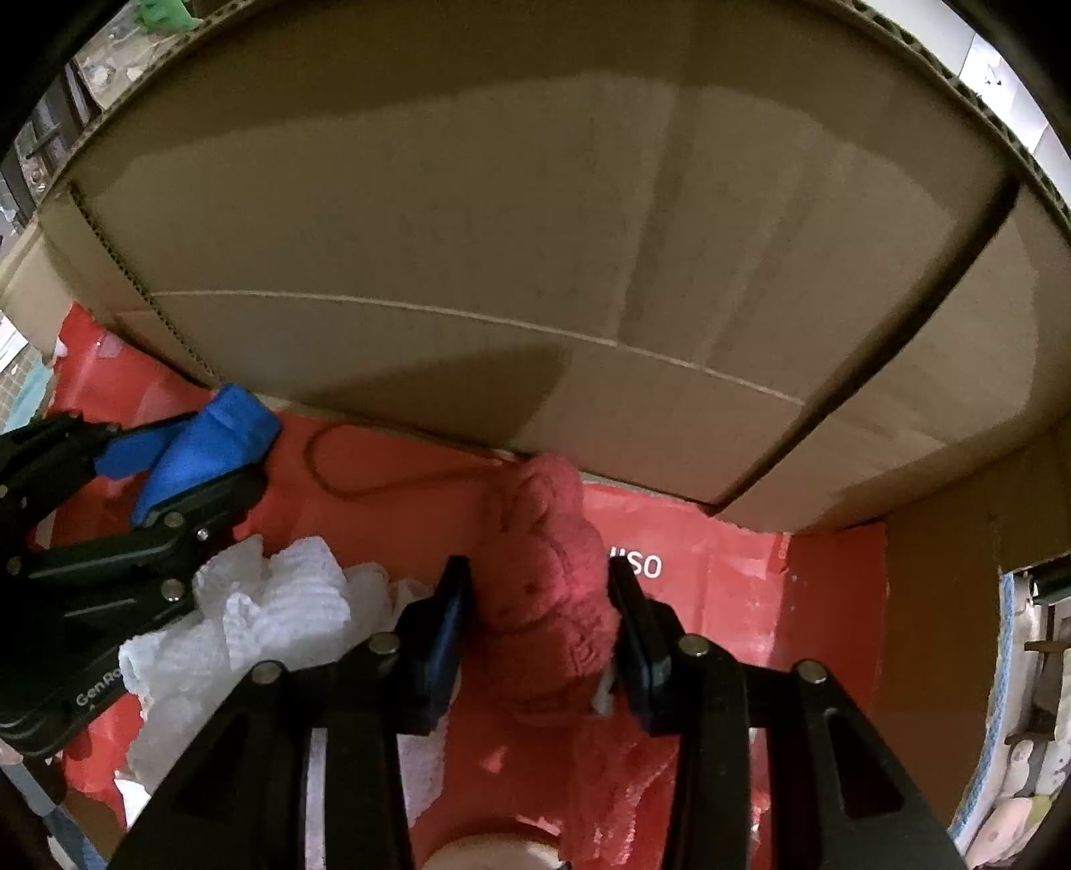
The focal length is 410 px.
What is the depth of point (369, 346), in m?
0.10
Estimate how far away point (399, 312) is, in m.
0.08
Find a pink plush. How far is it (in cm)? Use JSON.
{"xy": [544, 612], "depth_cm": 9.0}
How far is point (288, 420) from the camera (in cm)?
14.8
